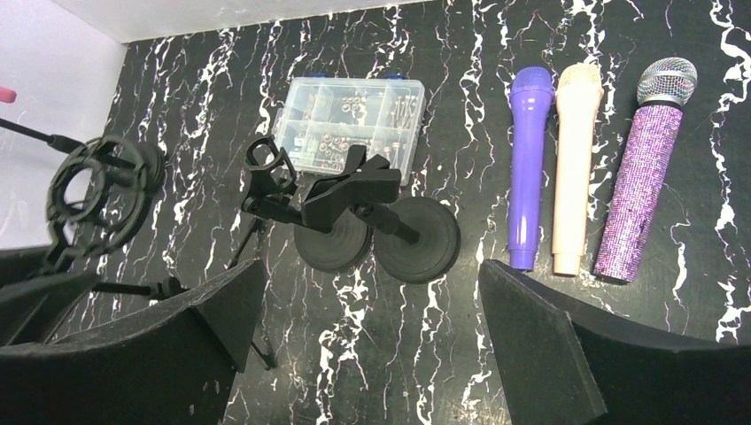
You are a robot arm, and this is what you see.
Turned upside down by a half turn, would the image show the cream microphone seen at x=580, y=92 in its right half?
Answer: no
Would the cream microphone seen at x=580, y=92 appear on the right or left if this photo were shown mirrored?
Answer: left
